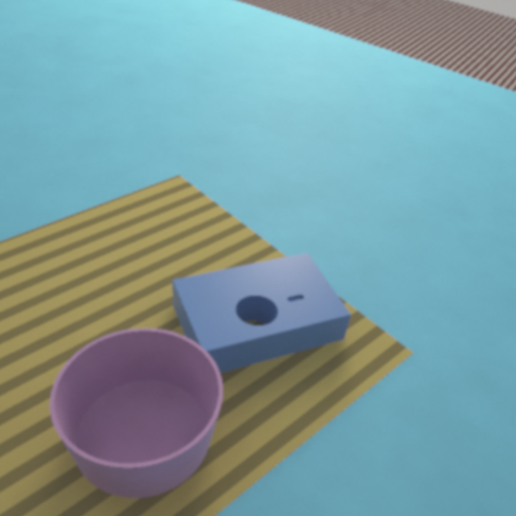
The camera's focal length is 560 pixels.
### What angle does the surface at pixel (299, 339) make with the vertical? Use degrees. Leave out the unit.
0

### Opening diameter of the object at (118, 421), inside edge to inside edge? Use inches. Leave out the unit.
4

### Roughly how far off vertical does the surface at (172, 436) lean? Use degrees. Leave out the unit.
90

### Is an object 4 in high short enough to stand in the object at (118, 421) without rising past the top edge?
No

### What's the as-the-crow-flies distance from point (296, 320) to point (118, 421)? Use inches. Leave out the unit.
6

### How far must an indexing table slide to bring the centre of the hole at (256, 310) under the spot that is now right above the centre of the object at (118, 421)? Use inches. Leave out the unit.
5

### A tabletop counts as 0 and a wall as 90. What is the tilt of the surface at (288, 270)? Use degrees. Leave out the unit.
0

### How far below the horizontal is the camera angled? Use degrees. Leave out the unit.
40

